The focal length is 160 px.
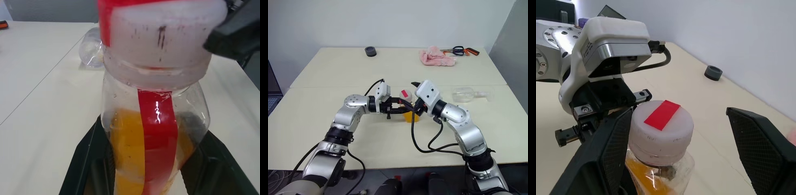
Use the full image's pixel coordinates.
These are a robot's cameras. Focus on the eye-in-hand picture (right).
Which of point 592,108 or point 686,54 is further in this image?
point 686,54

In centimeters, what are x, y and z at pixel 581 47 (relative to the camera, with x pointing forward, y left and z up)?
(10.9, 5.7, 3.5)

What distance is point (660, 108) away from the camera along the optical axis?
106 mm

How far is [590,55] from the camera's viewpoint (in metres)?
0.105

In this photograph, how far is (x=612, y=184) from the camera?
2.58 inches

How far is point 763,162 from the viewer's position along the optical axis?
0.222 ft

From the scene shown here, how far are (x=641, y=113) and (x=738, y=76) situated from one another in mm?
605

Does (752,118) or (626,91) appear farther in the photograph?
(626,91)

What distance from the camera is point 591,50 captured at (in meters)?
0.102

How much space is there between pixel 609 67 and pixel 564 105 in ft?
0.243

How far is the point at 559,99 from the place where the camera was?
0.500ft

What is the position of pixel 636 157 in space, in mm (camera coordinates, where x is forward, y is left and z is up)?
(98, 17, -37)

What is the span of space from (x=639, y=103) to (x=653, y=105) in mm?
53

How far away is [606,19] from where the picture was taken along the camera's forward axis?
0.098 m

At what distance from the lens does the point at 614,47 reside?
9.9 centimetres

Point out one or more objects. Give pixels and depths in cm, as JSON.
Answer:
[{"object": "white cap", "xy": [661, 120], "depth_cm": 9.7}]

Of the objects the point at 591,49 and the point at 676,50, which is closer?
the point at 591,49

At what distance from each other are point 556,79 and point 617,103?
0.106m
